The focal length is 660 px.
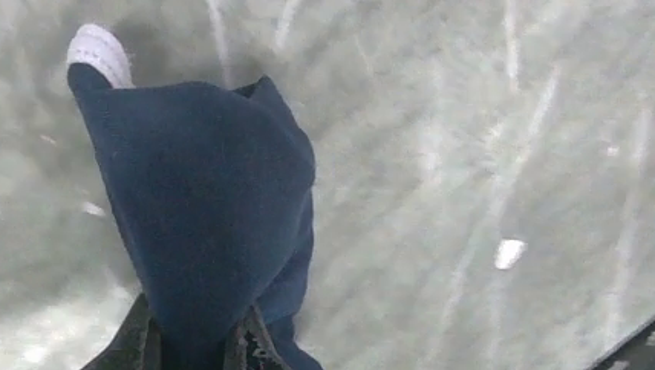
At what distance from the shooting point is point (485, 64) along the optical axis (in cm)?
17.9

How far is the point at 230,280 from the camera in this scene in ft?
0.390

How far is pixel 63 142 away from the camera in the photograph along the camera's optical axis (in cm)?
13.4

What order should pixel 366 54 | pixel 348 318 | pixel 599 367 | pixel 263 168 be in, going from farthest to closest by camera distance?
pixel 599 367 → pixel 348 318 → pixel 366 54 → pixel 263 168

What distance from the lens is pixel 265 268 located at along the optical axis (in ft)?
0.413

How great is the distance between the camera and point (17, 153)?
5.13 inches

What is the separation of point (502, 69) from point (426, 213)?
42mm

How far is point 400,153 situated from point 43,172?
8.9 centimetres

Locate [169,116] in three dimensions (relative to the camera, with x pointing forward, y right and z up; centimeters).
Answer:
(11.8, -2.9, 1.2)

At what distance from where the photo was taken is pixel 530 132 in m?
0.194

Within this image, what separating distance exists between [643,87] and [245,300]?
5.73 inches

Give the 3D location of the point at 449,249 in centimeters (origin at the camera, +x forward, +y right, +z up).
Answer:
(19.6, 3.4, -1.9)

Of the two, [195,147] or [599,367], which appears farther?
[599,367]

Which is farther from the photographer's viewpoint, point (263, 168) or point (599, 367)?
point (599, 367)

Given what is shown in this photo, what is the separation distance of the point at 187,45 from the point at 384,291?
0.091 meters

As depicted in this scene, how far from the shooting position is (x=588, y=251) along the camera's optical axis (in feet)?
0.737

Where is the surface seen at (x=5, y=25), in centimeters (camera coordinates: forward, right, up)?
(12.2, -6.2, 3.1)

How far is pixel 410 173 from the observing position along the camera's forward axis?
7.09 inches

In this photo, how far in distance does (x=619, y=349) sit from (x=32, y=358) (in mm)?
206

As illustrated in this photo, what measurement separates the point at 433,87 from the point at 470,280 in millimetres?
64

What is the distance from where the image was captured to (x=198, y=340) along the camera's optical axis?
0.355 feet

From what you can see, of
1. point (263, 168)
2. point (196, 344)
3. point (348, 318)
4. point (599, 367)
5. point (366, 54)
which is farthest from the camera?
point (599, 367)

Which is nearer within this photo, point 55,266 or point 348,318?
point 55,266
